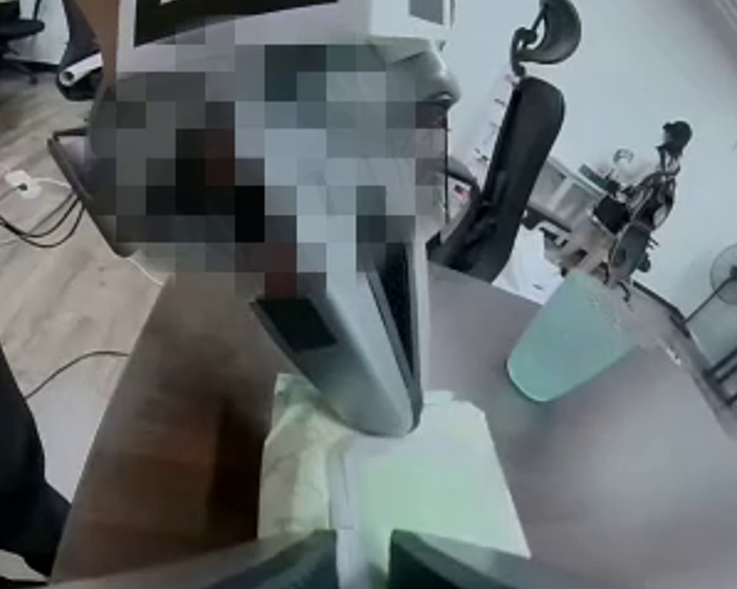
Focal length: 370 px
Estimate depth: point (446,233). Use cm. roughly 118.9 cm
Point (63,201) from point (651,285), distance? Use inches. roughly 217.1 in
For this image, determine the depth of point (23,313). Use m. roughly 0.927 m
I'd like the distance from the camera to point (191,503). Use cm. roughly 14.0 cm
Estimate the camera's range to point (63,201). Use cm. roughly 136.3 cm
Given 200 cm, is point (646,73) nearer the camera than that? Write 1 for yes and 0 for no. 0
